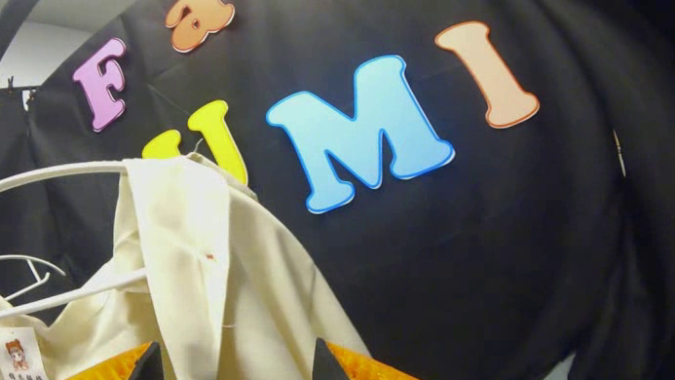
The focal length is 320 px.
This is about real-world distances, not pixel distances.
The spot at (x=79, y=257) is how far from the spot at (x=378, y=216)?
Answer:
38.8 in
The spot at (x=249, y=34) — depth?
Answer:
26.8 in
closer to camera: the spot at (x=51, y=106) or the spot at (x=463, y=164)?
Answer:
The spot at (x=463, y=164)
